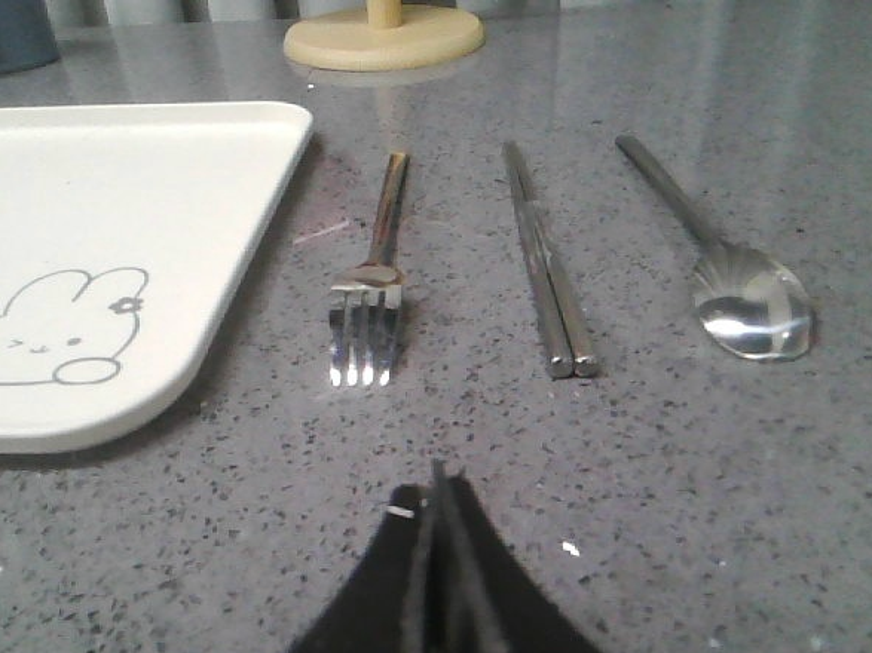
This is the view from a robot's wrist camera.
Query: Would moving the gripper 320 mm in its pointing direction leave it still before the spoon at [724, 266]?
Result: No.
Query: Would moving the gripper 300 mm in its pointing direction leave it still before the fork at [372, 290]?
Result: No.
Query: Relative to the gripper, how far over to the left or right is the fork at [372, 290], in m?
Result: 0.019 m to the left.
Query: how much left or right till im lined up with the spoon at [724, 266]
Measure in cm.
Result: 9.8 cm to the right.
